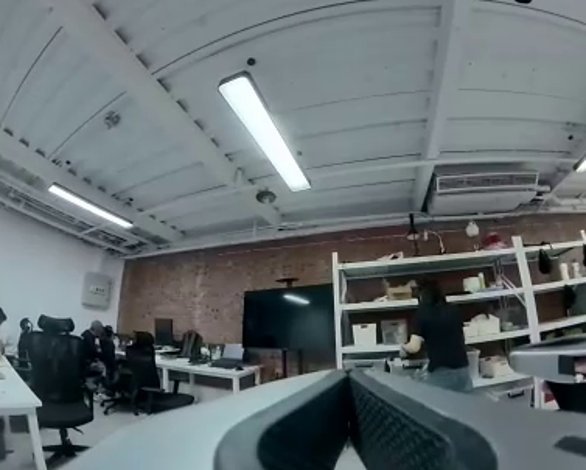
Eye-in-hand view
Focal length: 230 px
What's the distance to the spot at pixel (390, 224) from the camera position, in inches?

Approximately 118 in

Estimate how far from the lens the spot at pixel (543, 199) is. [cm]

Approximately 208 cm

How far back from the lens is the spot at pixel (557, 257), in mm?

Approximately 1606 mm

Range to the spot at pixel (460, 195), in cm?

Approximately 220 cm

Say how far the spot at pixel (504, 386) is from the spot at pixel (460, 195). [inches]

Approximately 83 in

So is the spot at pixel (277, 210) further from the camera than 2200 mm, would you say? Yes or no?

Yes

